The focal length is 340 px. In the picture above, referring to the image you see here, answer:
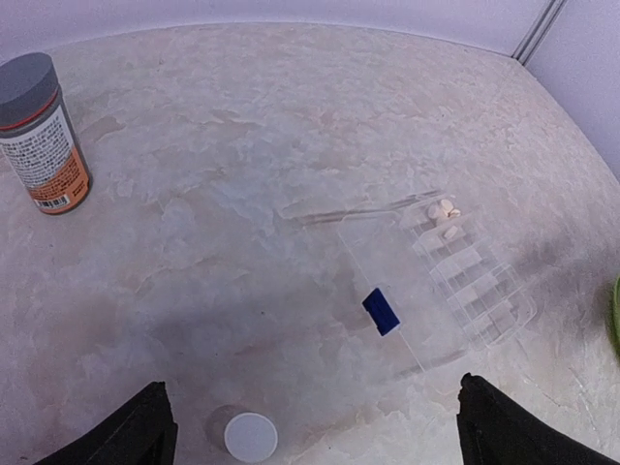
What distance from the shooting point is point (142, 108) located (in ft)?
0.91

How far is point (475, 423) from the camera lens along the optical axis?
80 mm

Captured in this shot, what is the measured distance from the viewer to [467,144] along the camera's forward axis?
35.4 cm

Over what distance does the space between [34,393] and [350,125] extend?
1.108ft

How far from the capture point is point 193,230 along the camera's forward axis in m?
0.23

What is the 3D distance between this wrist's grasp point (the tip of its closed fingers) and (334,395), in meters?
0.11

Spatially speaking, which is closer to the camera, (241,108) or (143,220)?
(143,220)

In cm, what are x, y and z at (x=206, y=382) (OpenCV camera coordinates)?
(-6.0, 8.5, 17.8)

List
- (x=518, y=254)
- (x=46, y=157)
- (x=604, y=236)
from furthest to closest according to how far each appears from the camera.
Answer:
(x=604, y=236)
(x=518, y=254)
(x=46, y=157)

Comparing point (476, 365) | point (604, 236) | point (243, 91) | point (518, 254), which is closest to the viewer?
point (476, 365)

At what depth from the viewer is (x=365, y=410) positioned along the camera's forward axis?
0.19m

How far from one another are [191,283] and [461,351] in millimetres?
192

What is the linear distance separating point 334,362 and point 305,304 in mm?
42

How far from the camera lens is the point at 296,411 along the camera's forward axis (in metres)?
0.18

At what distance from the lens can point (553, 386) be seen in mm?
218

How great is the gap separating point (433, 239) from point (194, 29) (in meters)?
0.38

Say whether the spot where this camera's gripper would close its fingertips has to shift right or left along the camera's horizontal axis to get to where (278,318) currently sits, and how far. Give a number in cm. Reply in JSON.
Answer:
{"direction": "left", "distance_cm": 2.1}

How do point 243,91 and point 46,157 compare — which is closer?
point 46,157

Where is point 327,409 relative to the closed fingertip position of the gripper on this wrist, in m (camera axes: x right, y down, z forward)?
(0.009, 0.053, 0.090)

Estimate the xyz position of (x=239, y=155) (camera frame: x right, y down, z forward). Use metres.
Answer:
(-0.058, -0.063, 0.269)

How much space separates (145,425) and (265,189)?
0.20 m

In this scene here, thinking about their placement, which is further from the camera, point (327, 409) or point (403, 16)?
point (403, 16)

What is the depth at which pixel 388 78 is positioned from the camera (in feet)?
1.28

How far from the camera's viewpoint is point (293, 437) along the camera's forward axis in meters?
0.17

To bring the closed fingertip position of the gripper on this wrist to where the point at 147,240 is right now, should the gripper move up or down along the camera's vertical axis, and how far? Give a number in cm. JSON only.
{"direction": "up", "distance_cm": 4.6}

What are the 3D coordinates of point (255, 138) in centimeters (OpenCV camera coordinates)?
(-4.8, -8.1, 28.4)

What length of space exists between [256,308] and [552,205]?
0.36 m
